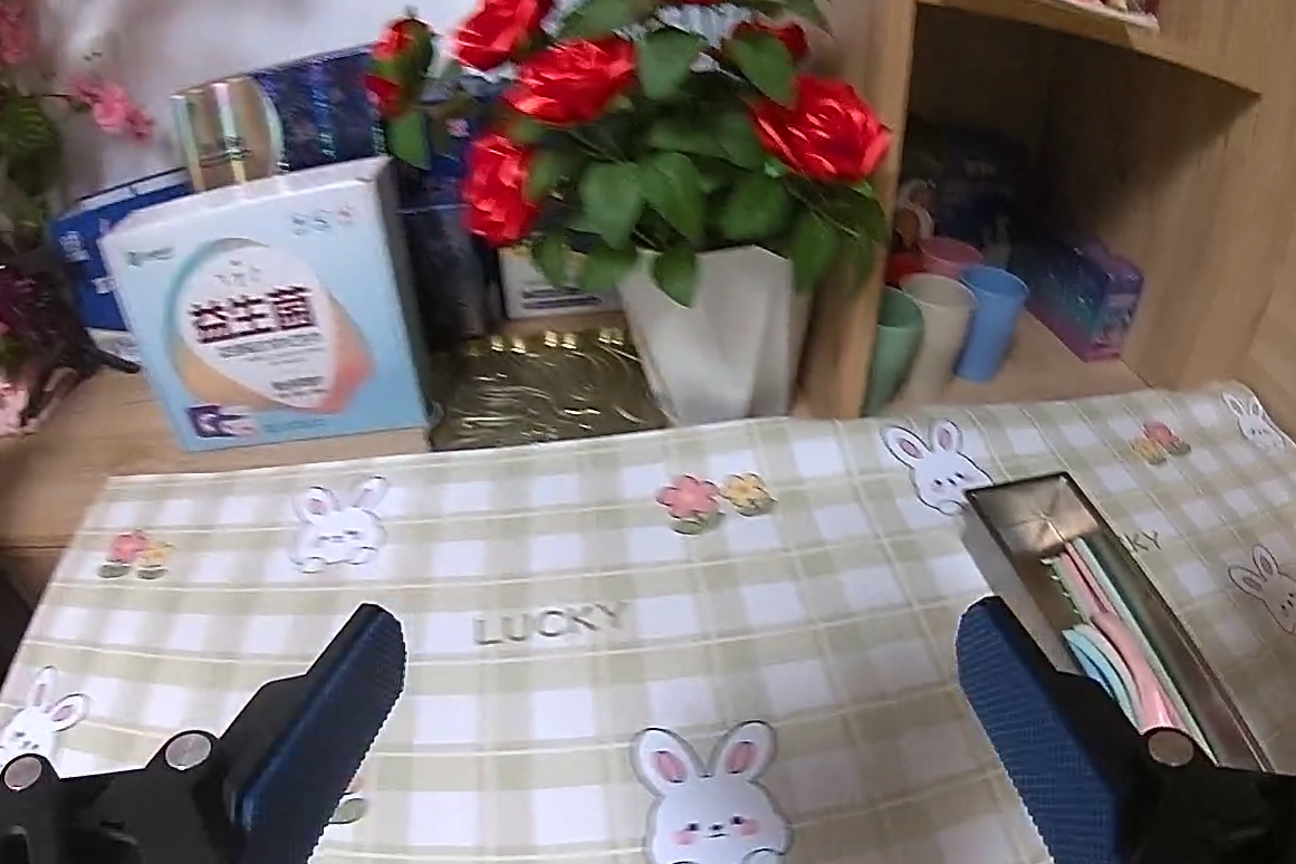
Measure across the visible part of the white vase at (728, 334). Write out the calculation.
Real size ≈ 13.1 cm
Opposite edges: (635, 339), (802, 331)
Size in pixels = sqrt((802 - 635)^2 + (339 - 331)^2) = 167 px
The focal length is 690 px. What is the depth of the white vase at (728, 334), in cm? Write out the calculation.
Depth = focal length * real size / size in pixels = 690 * 13.1 / 167 = 54.1 cm
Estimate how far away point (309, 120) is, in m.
0.517
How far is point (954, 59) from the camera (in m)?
0.717
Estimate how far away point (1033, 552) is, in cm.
43.7
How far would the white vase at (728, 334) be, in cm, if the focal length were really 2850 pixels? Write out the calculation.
Depth = focal length * real size / size in pixels = 2850 * 13.1 / 167 = 223.6 cm
